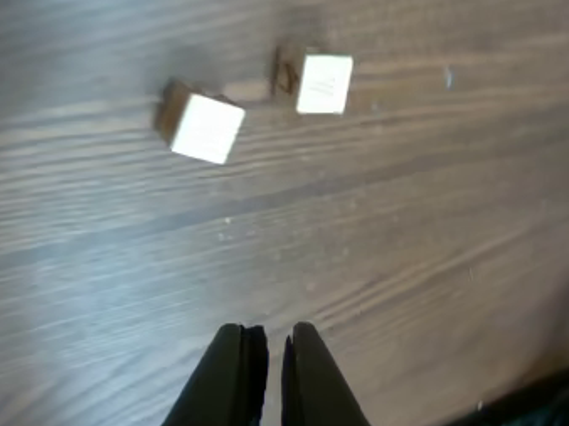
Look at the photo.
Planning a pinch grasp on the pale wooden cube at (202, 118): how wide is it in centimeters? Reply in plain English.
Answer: Maybe 4.0 cm.
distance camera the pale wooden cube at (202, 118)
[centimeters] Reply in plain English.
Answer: Approximately 26.2 cm.
